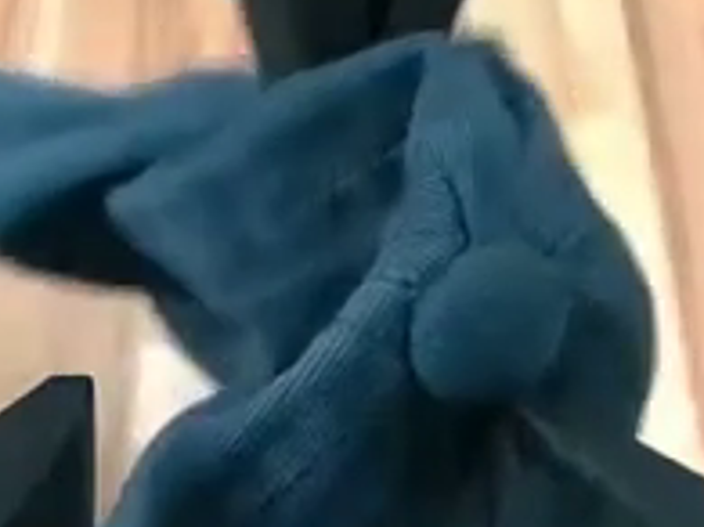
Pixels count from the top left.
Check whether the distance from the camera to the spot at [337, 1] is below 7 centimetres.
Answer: nope
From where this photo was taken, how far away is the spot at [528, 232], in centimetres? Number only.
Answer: 11.6
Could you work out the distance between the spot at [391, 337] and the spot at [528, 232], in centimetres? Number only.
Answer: 1.8
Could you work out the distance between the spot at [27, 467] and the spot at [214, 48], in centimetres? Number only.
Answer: 54.2
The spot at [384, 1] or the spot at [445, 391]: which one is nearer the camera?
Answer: spot at [445, 391]
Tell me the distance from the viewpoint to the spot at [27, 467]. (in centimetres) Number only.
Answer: 8.2
